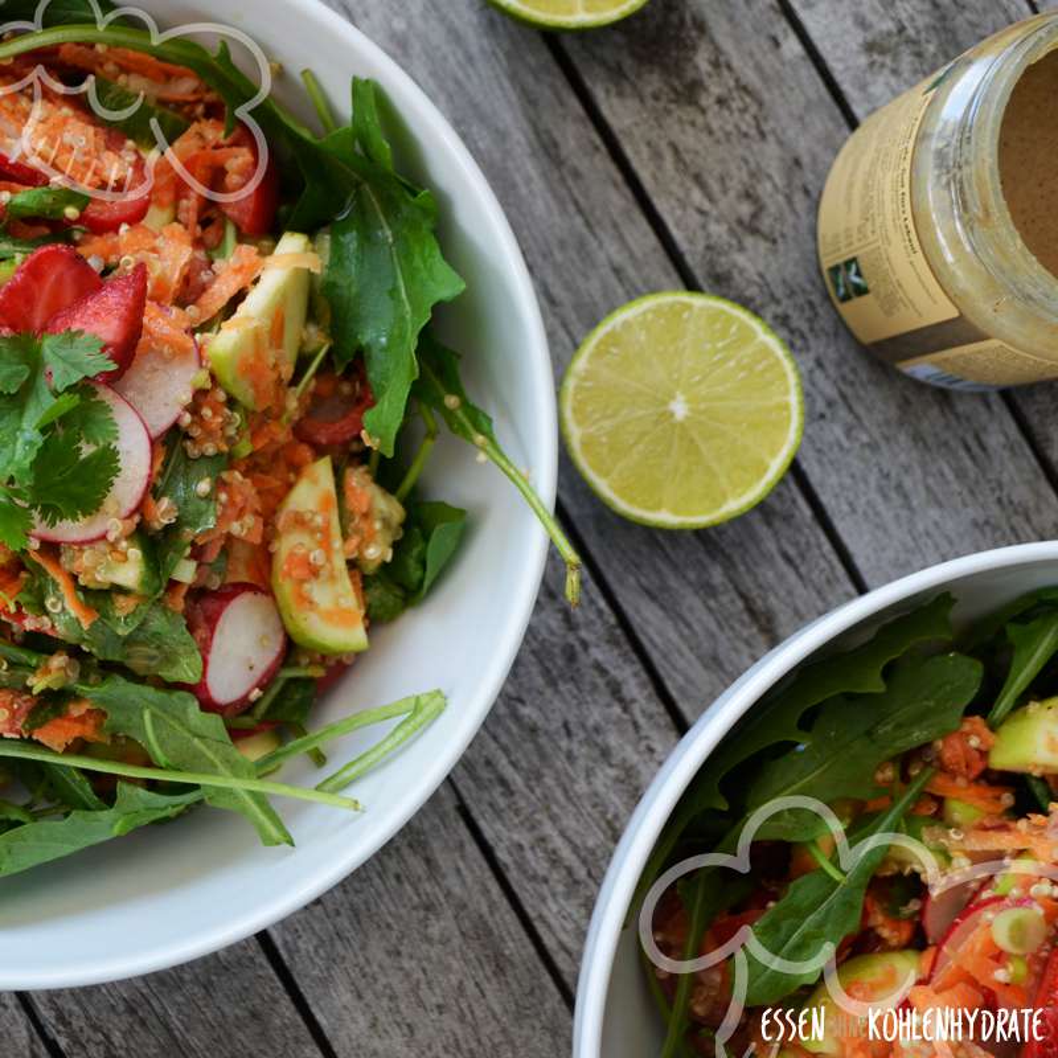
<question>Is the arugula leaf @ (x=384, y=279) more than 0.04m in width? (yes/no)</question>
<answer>no</answer>
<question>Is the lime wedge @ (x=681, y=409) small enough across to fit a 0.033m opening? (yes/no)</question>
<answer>no</answer>
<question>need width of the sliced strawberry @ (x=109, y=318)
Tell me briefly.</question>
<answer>In reality, the sliced strawberry @ (x=109, y=318) is 0.015m wide.</answer>
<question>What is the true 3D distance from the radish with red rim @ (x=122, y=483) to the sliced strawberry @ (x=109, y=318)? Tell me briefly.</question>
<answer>The distance separating the radish with red rim @ (x=122, y=483) and the sliced strawberry @ (x=109, y=318) is roughly 0.029m.</answer>
